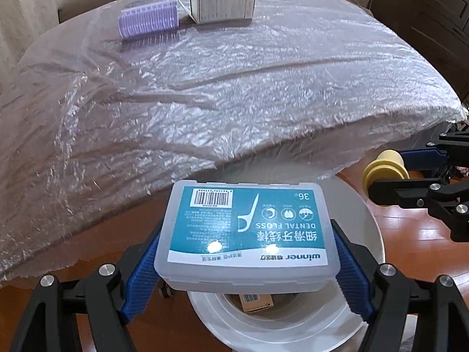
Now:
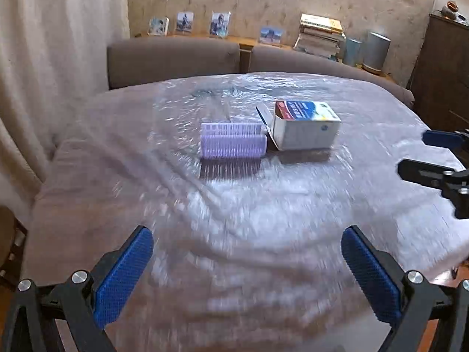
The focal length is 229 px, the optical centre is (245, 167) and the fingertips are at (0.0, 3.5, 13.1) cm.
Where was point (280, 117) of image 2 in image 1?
out of view
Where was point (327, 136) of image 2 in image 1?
[243, 5]
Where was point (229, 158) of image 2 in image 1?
[146, 34]
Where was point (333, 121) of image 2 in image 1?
out of view
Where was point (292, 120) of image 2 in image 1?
out of view
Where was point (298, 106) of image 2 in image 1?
out of view
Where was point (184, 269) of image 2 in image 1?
[92, 116]
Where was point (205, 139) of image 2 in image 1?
[122, 19]
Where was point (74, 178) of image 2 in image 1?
[18, 90]
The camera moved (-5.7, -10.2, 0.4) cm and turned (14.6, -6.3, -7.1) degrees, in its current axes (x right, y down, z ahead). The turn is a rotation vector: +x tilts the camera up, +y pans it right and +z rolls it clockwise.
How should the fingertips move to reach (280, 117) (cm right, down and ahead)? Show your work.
Same point in image 1: out of view, so can't triangulate
Depth ≈ 27.0 cm
Right of the camera = (x − centre x) × depth / focal length = (280 − 245) × 27.0 / 229 = 4.1 cm
Down from the camera = (y − centre y) × depth / focal length = (117 − 167) × 27.0 / 229 = -5.9 cm
From the fingertips = (right, down, depth) − fingertips = (4.1, -5.9, 27.0) − (0.0, 3.5, 13.1) = (4.1, -9.4, 13.9) cm
Between the fingers? no
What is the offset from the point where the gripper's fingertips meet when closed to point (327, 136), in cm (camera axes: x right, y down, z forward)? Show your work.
Same point in image 1: (243, 5)
Lens distortion: too large to triangulate
Depth ≈ 28.0 cm
Right of the camera ≈ 10.5 cm
Down from the camera ≈ -4.0 cm
From the fingertips = (right, down, depth) − fingertips = (10.5, -4.0, 28.0) − (0.0, 3.5, 13.1) = (10.5, -7.5, 14.9) cm
Between the fingers? no
